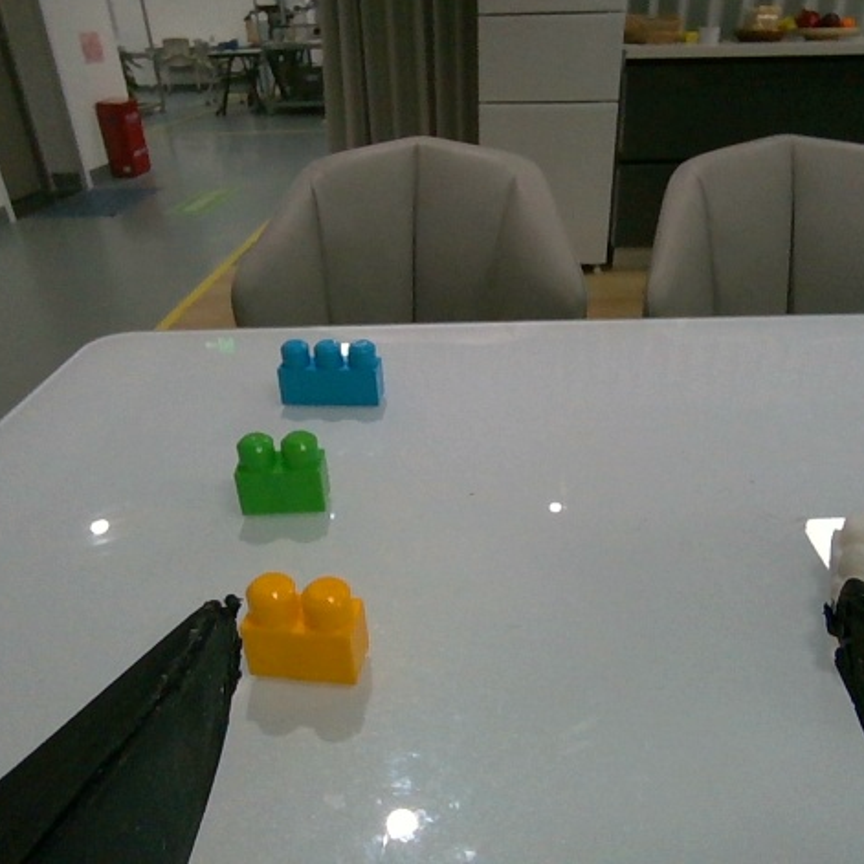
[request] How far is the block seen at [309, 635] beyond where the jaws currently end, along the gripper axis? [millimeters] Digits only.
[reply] 209
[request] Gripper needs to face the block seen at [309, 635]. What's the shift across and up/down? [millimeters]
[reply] 84 left, 221 down
